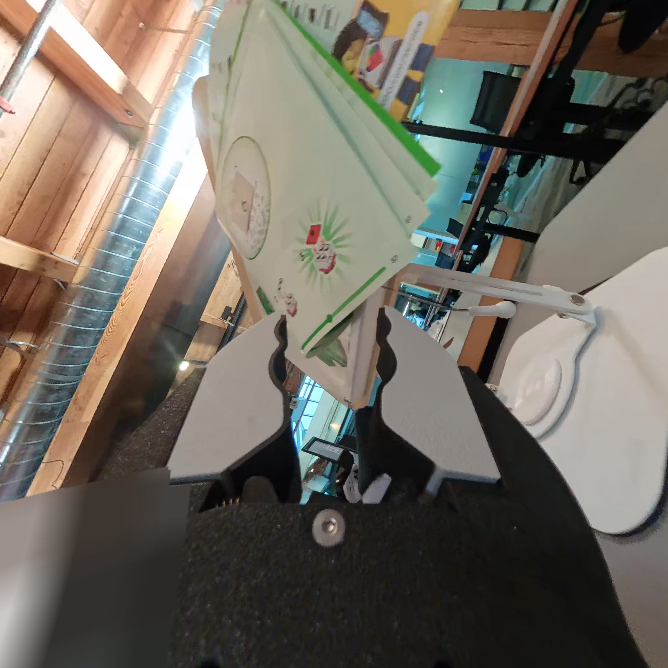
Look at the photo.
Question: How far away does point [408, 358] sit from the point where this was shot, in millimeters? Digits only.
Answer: 95

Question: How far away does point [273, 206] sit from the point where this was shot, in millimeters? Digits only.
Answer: 189

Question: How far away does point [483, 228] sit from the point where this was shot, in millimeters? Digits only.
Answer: 2686

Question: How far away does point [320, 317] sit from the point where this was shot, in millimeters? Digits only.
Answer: 170

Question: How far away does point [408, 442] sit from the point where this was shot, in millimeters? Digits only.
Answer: 68

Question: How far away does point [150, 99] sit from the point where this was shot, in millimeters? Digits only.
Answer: 2264

